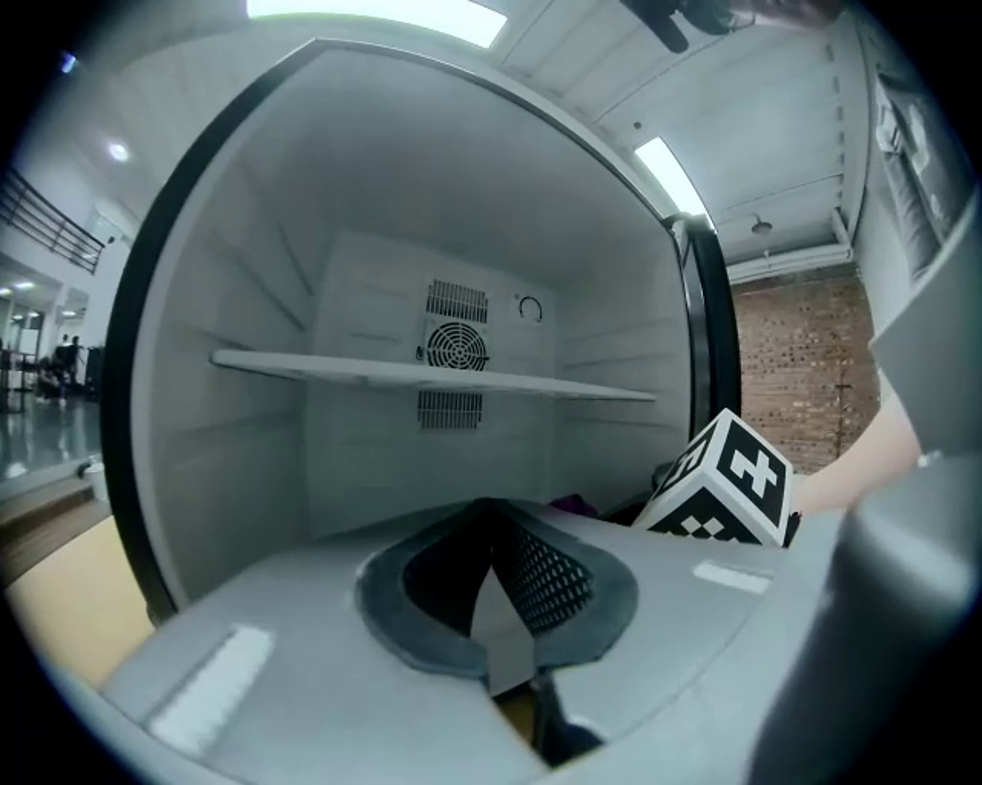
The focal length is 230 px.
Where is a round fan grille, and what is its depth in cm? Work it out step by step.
Pixel: (456, 348)
Edge pixels: (429, 342), (486, 347)
Apparent size = sqrt((486 - 429)^2 + (347 - 342)^2) = 57 px
Physical size ≈ 7.7 cm
Depth = focal length * physical size / apparent size = 230 * 7.7 / 57 = 31.1 cm
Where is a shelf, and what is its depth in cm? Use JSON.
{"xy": [431, 373], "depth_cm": 12.8}
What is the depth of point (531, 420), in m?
0.356
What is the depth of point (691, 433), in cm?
19.9
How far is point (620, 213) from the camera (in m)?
0.193
